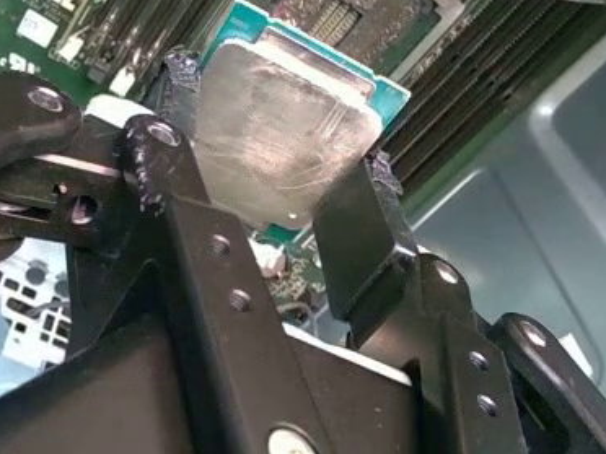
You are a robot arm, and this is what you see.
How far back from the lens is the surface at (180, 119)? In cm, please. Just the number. 12.4
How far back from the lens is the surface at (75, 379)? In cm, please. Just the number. 6.5
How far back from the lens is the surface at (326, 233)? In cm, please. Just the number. 15.1
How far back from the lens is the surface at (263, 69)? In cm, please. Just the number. 13.4
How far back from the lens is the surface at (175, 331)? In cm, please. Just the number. 7.6
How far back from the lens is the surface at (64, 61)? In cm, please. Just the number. 24.9
